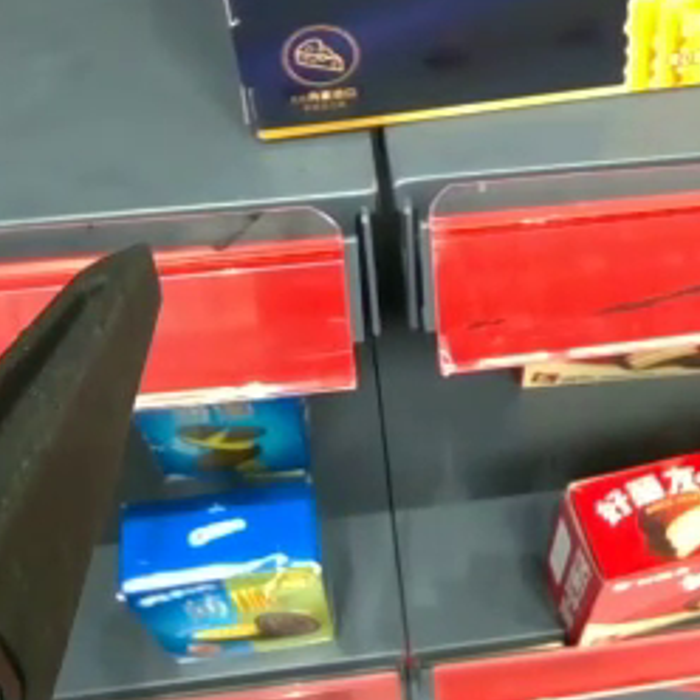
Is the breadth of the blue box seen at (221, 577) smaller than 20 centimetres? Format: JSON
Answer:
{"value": true}
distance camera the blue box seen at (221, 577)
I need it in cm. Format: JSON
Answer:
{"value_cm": 45.1}
